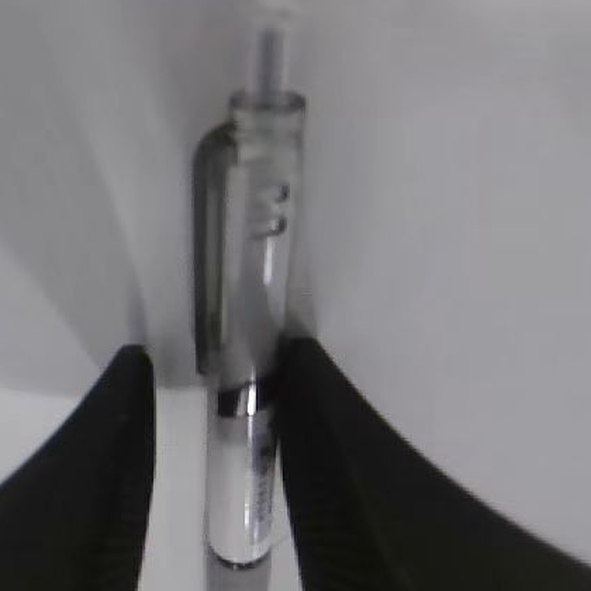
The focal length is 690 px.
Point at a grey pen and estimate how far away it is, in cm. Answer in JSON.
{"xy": [248, 159], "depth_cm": 9.6}
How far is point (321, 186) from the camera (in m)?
0.103
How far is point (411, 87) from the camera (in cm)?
9.5
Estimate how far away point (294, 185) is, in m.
0.101
